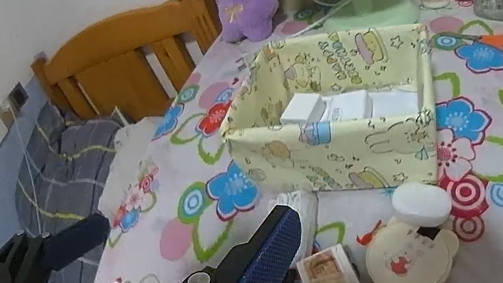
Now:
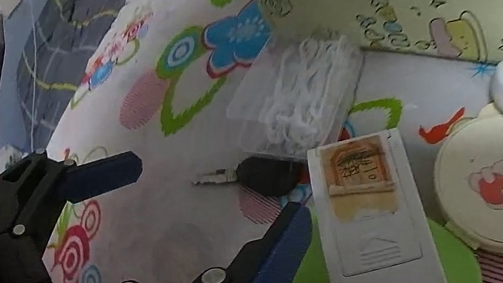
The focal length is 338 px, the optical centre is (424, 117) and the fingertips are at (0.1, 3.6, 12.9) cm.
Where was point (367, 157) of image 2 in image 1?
[327, 262]
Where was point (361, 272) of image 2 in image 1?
out of view
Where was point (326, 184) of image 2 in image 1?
[309, 278]
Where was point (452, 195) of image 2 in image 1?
[377, 273]
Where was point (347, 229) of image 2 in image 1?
out of view
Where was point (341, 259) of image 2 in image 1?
out of view
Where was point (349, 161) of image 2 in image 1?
[318, 265]
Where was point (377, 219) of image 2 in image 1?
out of view
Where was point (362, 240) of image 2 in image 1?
out of view
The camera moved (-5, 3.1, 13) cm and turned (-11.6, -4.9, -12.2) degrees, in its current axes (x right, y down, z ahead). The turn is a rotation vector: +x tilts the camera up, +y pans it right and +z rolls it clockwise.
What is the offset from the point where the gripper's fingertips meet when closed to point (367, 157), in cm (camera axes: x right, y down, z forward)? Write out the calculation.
In image 1: (327, 262)
Lens distortion: too large to triangulate
Estimated depth ≈ 14.3 cm
Right of the camera = (x − centre x) × depth ÷ focal length = (367 − 424) × 14.3 ÷ 338 = -2.4 cm
Down from the camera = (y − centre y) × depth ÷ focal length = (157 − 117) × 14.3 ÷ 338 = 1.7 cm
Offset = (right, down, depth) − fingertips = (-2.4, 1.7, 14.3) − (0.1, 3.6, 12.9) = (-2.5, -1.9, 1.4) cm
If I closed now, would that point be between the fingertips? no
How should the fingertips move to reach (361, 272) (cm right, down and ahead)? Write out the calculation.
In image 1: out of view, so can't triangulate
Estimated depth ≈ 11.7 cm
Right of the camera ≈ -2.4 cm
Down from the camera ≈ 5.9 cm
Offset = (right, down, depth) − fingertips = (-2.4, 5.9, 11.7) − (0.1, 3.6, 12.9) = (-2.5, 2.3, -1.2) cm
If I closed now, would that point be between the fingertips? no
